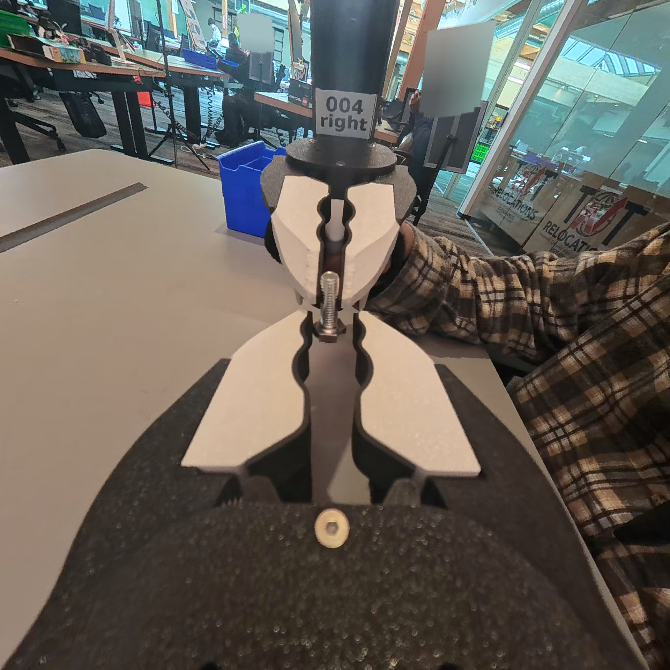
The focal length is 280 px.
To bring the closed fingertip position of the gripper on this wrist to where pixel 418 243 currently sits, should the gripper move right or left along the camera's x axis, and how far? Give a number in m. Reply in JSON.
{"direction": "right", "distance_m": 0.086}

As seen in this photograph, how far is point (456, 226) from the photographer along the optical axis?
358.4cm

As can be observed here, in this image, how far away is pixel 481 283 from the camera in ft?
1.144

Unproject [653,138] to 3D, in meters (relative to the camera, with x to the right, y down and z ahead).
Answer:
(2.141, -1.323, 1.888)

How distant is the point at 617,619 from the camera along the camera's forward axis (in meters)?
0.182

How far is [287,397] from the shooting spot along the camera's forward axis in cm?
8.0

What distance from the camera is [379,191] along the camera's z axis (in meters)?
0.161

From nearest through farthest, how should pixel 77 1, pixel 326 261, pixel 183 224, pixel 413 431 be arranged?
1. pixel 413 431
2. pixel 326 261
3. pixel 183 224
4. pixel 77 1

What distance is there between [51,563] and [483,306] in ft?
1.366

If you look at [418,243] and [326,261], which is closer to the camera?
[326,261]

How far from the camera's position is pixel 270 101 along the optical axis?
4.633 feet

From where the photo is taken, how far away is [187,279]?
34.2cm

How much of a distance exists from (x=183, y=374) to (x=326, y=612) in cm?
24.0

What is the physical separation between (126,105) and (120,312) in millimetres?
3310

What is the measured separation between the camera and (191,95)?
3.326 meters

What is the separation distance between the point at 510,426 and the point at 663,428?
0.117 meters

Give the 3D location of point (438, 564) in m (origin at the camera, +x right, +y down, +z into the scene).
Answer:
(0.017, 0.037, 0.045)

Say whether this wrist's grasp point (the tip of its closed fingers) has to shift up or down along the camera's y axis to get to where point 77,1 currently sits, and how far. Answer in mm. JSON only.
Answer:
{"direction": "up", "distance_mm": 3973}

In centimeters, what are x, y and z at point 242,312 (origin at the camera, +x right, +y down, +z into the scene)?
(-10.6, -2.5, 32.0)

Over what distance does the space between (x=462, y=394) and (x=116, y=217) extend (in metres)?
0.519

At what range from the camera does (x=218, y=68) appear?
3416 mm

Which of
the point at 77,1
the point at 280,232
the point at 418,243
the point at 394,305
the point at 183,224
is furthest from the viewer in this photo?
the point at 77,1

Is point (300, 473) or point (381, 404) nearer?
point (381, 404)

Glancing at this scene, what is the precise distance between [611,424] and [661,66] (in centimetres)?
321.0

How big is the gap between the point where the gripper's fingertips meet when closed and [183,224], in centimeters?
41.5

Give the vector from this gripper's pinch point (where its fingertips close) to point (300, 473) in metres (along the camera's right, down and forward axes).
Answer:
(-0.024, 0.110, 0.060)

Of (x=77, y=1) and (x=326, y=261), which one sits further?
(x=77, y=1)
